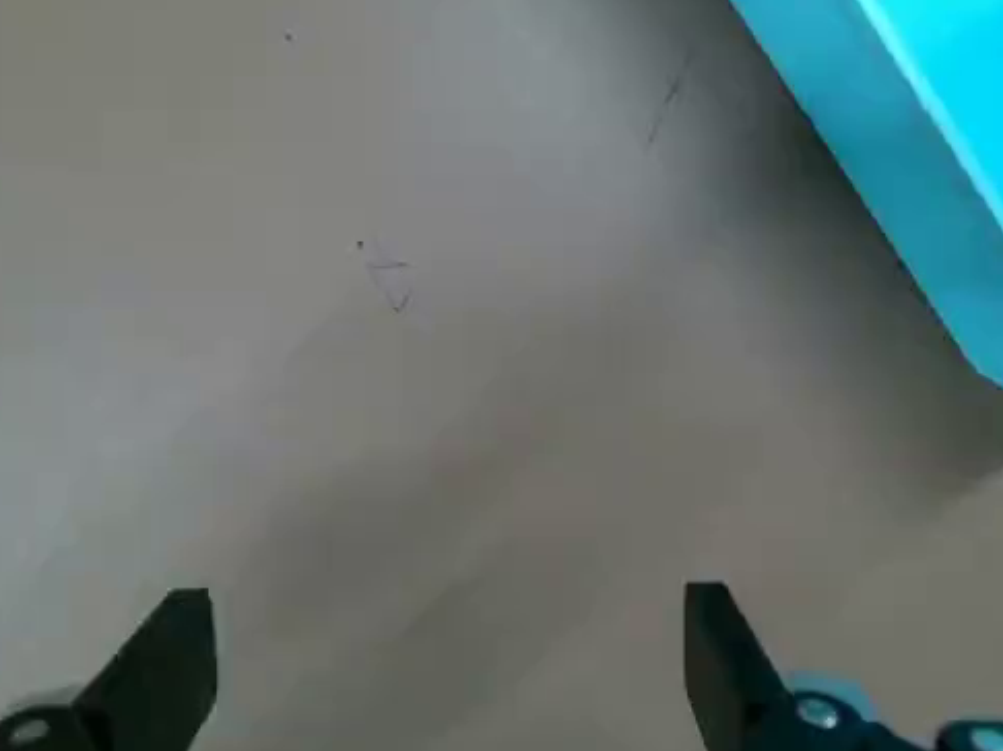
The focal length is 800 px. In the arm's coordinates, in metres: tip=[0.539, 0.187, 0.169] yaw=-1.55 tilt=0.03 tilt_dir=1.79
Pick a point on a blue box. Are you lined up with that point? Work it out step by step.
Blue box: pixel (911, 124)
Going straight down, the gripper lands at: (493, 398)
Error right in the image ~ 0.119 m
Error up in the image ~ 0.096 m
Image right, in the arm's axes = (cos(yaw), sin(yaw)) = (cos(-1.55), sin(-1.55)) = (0.021, -1.000)
Image up, in the arm's axes = (-sin(yaw), cos(yaw)) = (1.000, 0.021)
Move = error right * image right + error up * image up = 0.119 * (0.021, -1.000) + 0.096 * (1.000, 0.021) = (0.098, -0.117) m
Goal = tip + move = (0.539, 0.187) + (0.098, -0.117) = (0.637, 0.070) m
Distance to move = sqrt(0.098**2 + (-0.117)**2) = 0.153 m
Lined up (within 0.02 m)? 0.153 >= 0.02, so no
